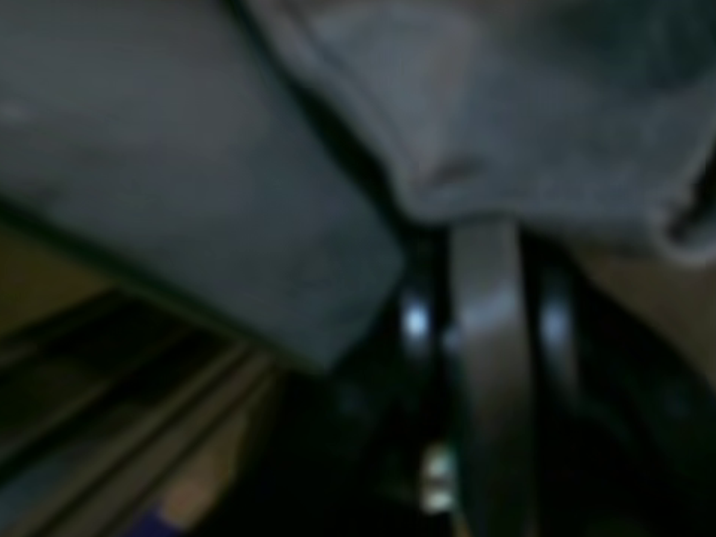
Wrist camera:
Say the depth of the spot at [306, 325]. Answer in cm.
Roughly 11 cm.
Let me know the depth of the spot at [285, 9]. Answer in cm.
The spot at [285, 9] sits about 10 cm away.
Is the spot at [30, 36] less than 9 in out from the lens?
yes
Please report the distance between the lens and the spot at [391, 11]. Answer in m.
0.10 m, roughly.
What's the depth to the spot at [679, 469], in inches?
Depth: 3 in.
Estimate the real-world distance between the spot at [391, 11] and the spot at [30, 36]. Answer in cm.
Around 5 cm.
